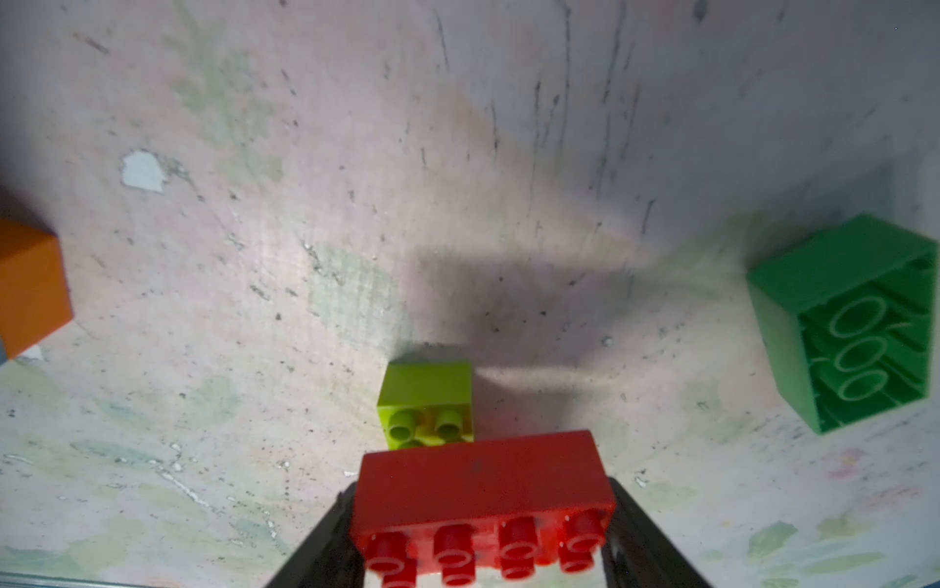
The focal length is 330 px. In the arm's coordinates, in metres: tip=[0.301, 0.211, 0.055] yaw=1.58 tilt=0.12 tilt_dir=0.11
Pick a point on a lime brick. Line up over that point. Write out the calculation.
Lime brick: pixel (424, 393)
Spot straight below the gripper: (477, 492)
Offset right in the image ≈ -0.018 m
Offset up in the image ≈ 0.009 m
Image right, in the arm's axes = (cos(yaw), sin(yaw)) = (cos(1.58), sin(1.58)) = (-0.009, 1.000)
Image up, in the arm's axes = (-sin(yaw), cos(yaw)) = (-1.000, -0.009)
Move = offset right × image right + offset up × image up = -0.018 × (-0.009, 1.000) + 0.009 × (-1.000, -0.009) = (-0.009, -0.018) m
Target = tip + move = (0.301, 0.211) + (-0.009, -0.018) = (0.292, 0.193) m
Distance to move = √((-0.009)² + (-0.018)²) = 0.02012 m
Lined up already (within 0.02 m)? 0.02012 ≥ 0.02, so no
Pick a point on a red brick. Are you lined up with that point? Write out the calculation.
Red brick: pixel (483, 488)
Spot straight below the gripper: (477, 492)
Offset right in the image ≈ 0.001 m
Offset up in the image ≈ 0.018 m
Image right, in the arm's axes = (cos(yaw), sin(yaw)) = (cos(1.58), sin(1.58)) = (-0.009, 1.000)
Image up, in the arm's axes = (-sin(yaw), cos(yaw)) = (-1.000, -0.009)
Move = offset right × image right + offset up × image up = 0.001 × (-0.009, 1.000) + 0.018 × (-1.000, -0.009) = (-0.018, 0.001) m
Target = tip + move = (0.301, 0.211) + (-0.018, 0.001) = (0.283, 0.212) m
Distance to move = √((-0.018)² + 0.001²) = 0.018 m
Lined up (within 0.02 m)? 0.018 < 0.02, so yes
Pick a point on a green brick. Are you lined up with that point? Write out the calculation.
Green brick: pixel (838, 314)
Spot straight below the gripper: (477, 492)
Offset right in the image ≈ 0.099 m
Offset up in the image ≈ 0.043 m
Image right, in the arm's axes = (cos(yaw), sin(yaw)) = (cos(1.58), sin(1.58)) = (-0.009, 1.000)
Image up, in the arm's axes = (-sin(yaw), cos(yaw)) = (-1.000, -0.009)
Move = offset right × image right + offset up × image up = 0.099 × (-0.009, 1.000) + 0.043 × (-1.000, -0.009) = (-0.044, 0.099) m
Target = tip + move = (0.301, 0.211) + (-0.044, 0.099) = (0.257, 0.310) m
Distance to move = √((-0.044)² + 0.099²) = 0.108 m
Lined up (within 0.02 m)? 0.108 ≥ 0.02, so no
